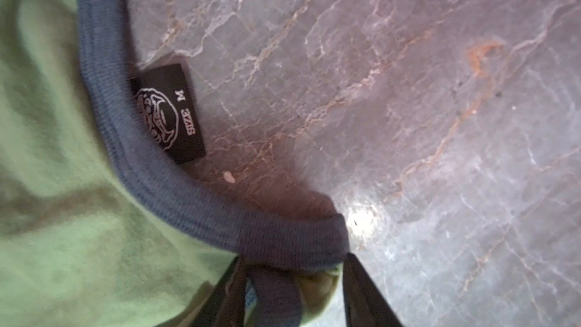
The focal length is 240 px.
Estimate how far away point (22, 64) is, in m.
0.10
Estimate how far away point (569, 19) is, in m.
0.11
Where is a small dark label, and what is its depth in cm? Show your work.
Location: (160, 88)
Edges: (144, 121), (193, 108)
Size in pixels = sqrt((193 - 144)^2 + (121 - 108)^2) = 51 px
Real size ≈ 2.1 cm
Distance from the camera = focal length * real size / size in pixels = 240 * 2.1 / 51 = 9.9 cm
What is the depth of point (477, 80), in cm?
11.3
